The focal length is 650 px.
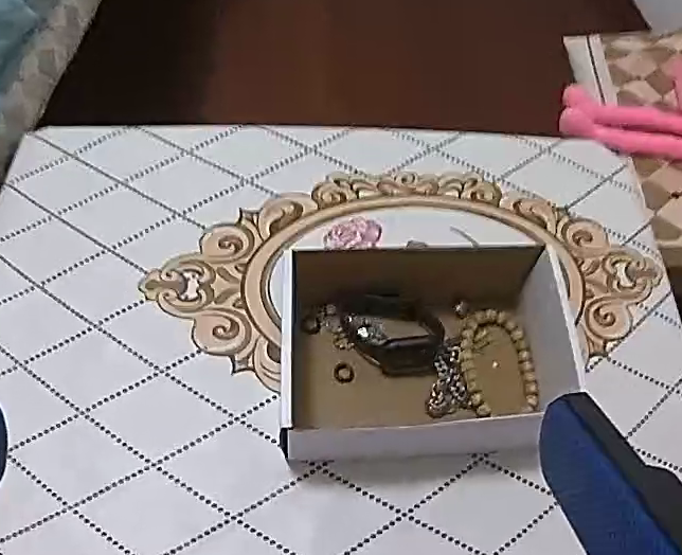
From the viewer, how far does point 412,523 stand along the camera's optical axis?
0.391 meters

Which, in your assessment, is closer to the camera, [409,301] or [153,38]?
[409,301]

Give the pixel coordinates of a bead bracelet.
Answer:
[501, 362]

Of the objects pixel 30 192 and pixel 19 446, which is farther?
pixel 30 192

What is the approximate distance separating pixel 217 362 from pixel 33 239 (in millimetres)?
189

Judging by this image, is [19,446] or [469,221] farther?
[469,221]

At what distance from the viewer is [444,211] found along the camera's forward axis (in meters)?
0.523

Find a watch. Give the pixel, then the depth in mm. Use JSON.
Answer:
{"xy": [395, 335], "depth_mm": 458}

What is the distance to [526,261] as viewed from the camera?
436 millimetres

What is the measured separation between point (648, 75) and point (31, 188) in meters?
0.942

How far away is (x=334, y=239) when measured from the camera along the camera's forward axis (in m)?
0.503

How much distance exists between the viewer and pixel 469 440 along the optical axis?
385 millimetres

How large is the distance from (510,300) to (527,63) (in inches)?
40.22

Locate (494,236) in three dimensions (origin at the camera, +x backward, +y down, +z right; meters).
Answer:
(-0.513, -0.031, 0.123)

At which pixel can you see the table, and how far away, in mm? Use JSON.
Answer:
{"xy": [159, 547], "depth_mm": 371}

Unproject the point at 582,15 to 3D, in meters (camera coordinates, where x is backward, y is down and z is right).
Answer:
(-1.450, -0.632, 0.620)

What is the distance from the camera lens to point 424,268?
0.434m

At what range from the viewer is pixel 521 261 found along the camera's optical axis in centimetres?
43.6

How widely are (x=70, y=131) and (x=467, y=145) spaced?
362 millimetres

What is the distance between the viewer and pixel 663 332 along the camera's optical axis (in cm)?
47.1
